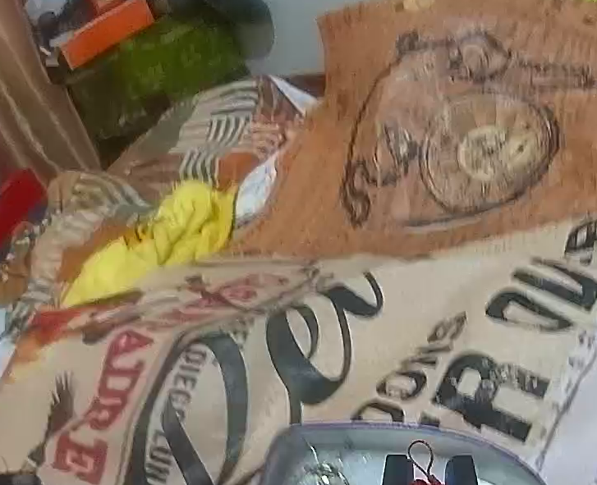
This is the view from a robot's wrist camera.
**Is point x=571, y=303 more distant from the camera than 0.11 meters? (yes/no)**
Yes

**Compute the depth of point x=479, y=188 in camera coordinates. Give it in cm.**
About 41.9 centimeters.

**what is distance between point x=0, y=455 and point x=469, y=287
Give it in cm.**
I'd say 32.1 centimeters.

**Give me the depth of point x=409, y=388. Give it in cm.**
It's about 19.8 centimeters away.

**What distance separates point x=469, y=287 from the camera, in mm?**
Depth: 242 millimeters.

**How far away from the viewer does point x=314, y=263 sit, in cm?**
Close to 45.0 centimeters.

